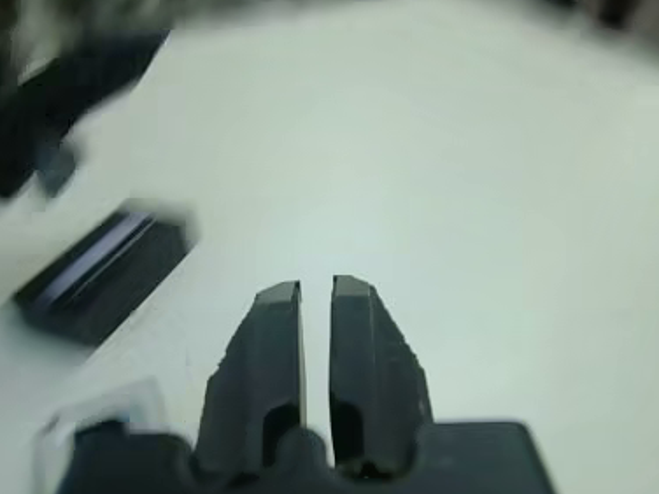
Prompt: What does the lid at (100, 272) measure lengthwise (inches)? Leave out the unit.
Response: 4.5

Prompt: What depth would a depth sensor at the camera report for the lid at (100, 272) (inches)? Leave out the unit.
Response: 12.6

